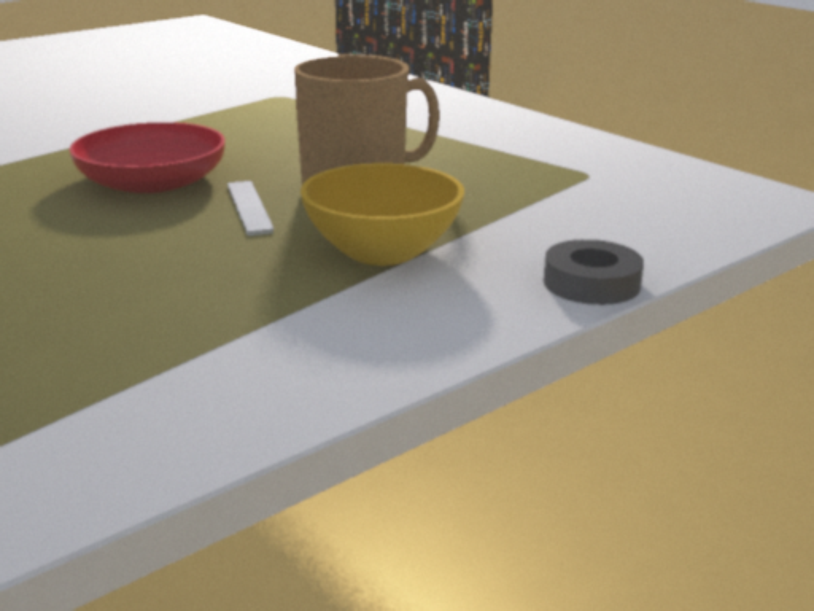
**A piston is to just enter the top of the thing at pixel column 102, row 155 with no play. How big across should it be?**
12.0 centimeters.

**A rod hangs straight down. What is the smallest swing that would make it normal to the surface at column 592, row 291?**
90 deg.

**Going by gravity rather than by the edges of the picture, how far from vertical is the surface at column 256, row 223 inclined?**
88 deg.

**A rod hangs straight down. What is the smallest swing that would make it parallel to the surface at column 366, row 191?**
30 deg.

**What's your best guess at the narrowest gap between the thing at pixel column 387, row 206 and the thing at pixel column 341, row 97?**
2.9 centimeters.

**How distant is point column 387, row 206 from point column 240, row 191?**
14.0 centimeters.

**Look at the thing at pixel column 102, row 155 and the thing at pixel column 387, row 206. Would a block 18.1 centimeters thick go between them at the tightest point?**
No.

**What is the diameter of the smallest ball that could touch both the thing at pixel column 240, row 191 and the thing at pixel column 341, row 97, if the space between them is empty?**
3.7 centimeters.

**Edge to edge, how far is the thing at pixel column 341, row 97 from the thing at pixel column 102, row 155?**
6.6 centimeters.

